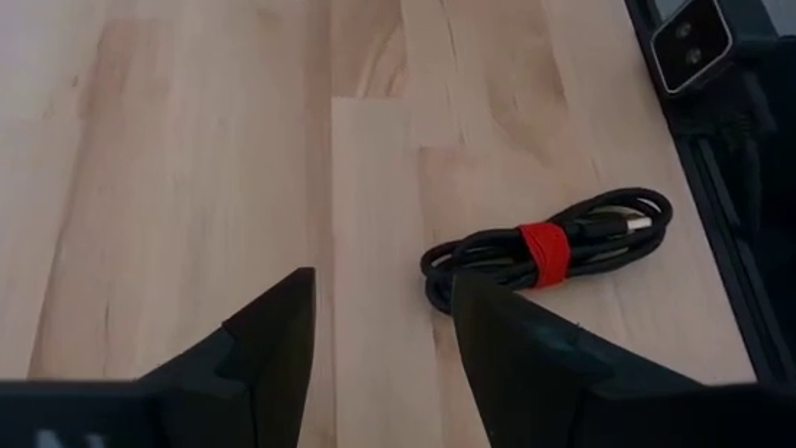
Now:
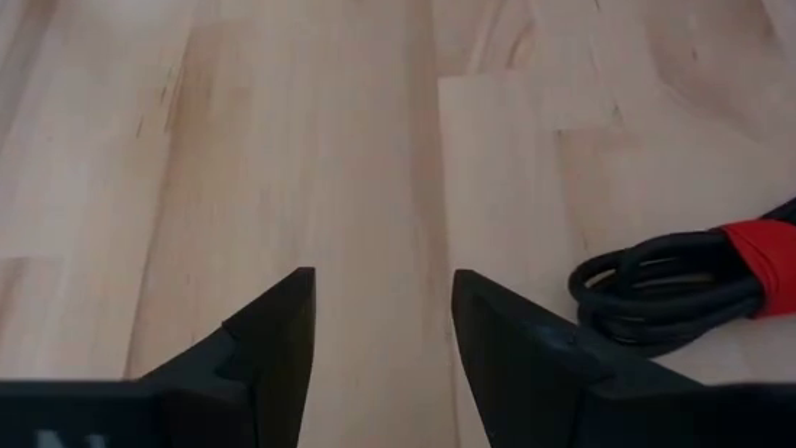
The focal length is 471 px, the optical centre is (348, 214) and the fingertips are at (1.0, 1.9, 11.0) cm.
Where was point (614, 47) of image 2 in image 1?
[463, 89]
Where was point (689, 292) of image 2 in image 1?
[497, 270]
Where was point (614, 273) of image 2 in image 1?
[450, 257]
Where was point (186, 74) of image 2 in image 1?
[99, 65]
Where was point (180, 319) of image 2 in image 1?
[93, 294]
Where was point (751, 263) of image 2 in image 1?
[533, 251]
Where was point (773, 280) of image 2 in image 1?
[543, 262]
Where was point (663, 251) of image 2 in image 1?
[482, 242]
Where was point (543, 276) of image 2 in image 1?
[402, 260]
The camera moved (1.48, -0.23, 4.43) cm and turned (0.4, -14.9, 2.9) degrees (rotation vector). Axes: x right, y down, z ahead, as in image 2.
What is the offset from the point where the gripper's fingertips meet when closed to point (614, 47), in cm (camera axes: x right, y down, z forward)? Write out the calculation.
Same point in image 1: (463, 89)
Lens distortion: small, but the point shifts too little to triangulate reliably
Depth ≈ 21.1 cm
Right of the camera = (x - centre x) × depth / focal length = (614 - 348) × 21.1 / 471 = 11.9 cm
Down from the camera = (y - centre y) × depth / focal length = (47 - 214) × 21.1 / 471 = -7.5 cm
From the fingertips = (right, down, depth) - fingertips = (11.9, -7.5, 21.1) - (1.0, 1.9, 11.0) = (10.9, -9.4, 10.1) cm
If I closed now, would that point be between the fingertips? no
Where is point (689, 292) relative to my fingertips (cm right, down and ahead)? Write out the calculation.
Same point in image 1: (497, 270)
Lens distortion: small, but the point shifts too little to triangulate reliably
Depth ≈ 14.7 cm
Right of the camera ≈ 10.8 cm
Down from the camera ≈ 2.5 cm
From the fingertips = (right, down, depth) - fingertips = (10.8, 2.5, 14.7) - (1.0, 1.9, 11.0) = (9.8, 0.6, 3.7) cm
If I closed now, would that point be between the fingertips? no
